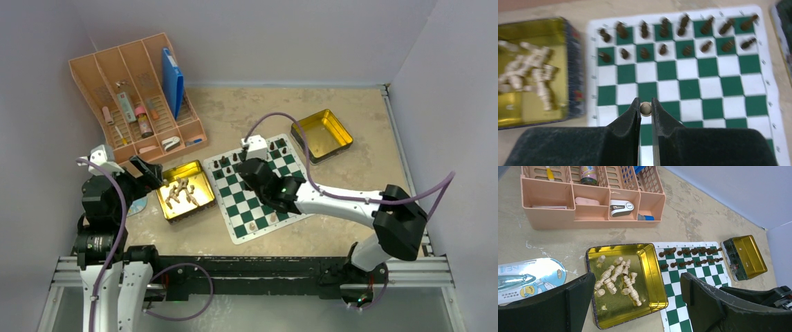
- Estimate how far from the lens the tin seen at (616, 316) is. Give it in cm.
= 34.5
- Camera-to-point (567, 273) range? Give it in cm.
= 33.0
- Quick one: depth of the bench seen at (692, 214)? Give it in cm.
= 59.5
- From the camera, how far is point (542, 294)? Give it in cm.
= 8.8
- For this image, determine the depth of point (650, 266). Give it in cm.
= 40.5
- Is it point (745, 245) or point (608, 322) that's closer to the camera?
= point (608, 322)
